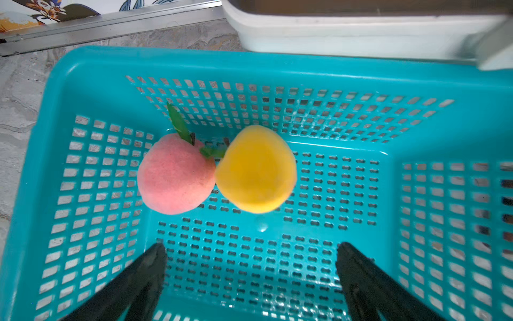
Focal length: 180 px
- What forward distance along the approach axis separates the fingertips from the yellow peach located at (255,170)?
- 5.5 cm
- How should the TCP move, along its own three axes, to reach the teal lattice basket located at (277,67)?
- Right by 1.7 cm, up by 8.1 cm, forward by 6.8 cm
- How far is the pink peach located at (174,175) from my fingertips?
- 9.6 cm
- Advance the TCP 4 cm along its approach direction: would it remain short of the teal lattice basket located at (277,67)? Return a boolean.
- True
